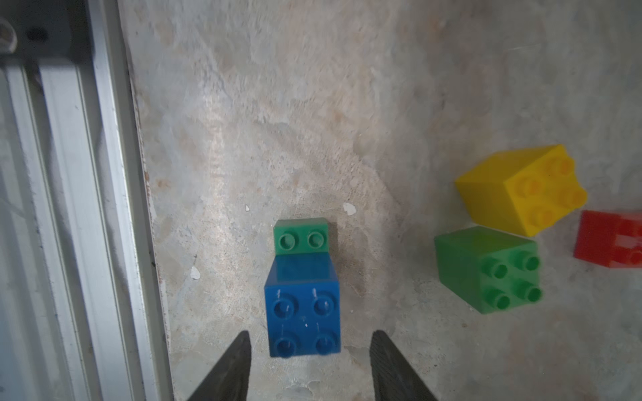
1. Shift needed to aim at the yellow brick @ <520, 187>, excluding any forward motion?
Options: right by 10.0 centimetres, then up by 4.8 centimetres | left by 10.0 centimetres, then down by 4.8 centimetres | right by 10.0 centimetres, then down by 4.8 centimetres | left by 10.0 centimetres, then up by 4.8 centimetres
right by 10.0 centimetres, then up by 4.8 centimetres
2. Measured only along the gripper's pointing direction, how far away from the fingertips is the small green brick @ <487, 268>?
Options: 1.0 centimetres | 2.9 centimetres | 1.7 centimetres | 4.8 centimetres
2.9 centimetres
3. Operator check: the small green brick @ <487, 268> left or right of TCP?
Options: left | right
right
4. how much to nudge the hand left or right for the longer green brick @ <301, 236>
In centimeters, please.
Left by 0.7 centimetres
5. What side-to-side motion aligns the claw with the aluminium rail?
Options: right by 13.3 centimetres | left by 13.3 centimetres
left by 13.3 centimetres
6. In a straight line, how far is the blue brick @ <303, 313> from the fingertips in centimeters?
1.1 centimetres
